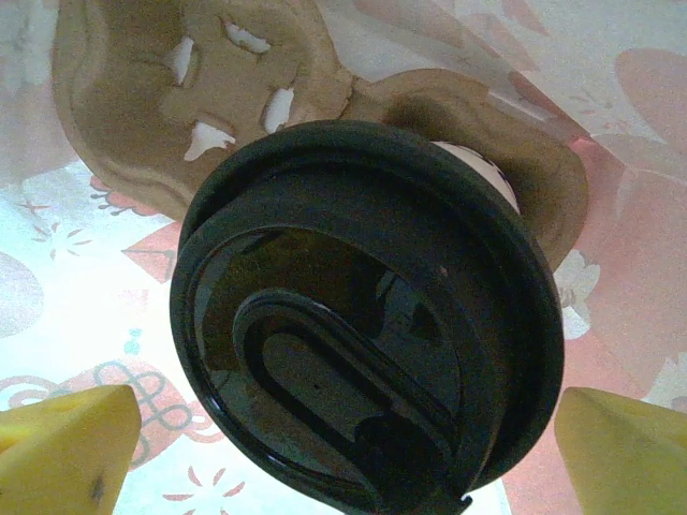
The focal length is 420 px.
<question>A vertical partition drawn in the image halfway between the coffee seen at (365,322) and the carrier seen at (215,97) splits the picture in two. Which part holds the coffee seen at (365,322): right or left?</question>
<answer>Right.</answer>
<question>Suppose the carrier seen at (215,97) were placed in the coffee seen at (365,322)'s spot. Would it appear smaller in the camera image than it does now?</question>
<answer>No.</answer>
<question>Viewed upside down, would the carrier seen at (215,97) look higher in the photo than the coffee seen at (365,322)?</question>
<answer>No.</answer>
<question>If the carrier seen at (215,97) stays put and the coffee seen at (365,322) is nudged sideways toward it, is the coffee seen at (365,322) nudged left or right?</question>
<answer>Left.</answer>
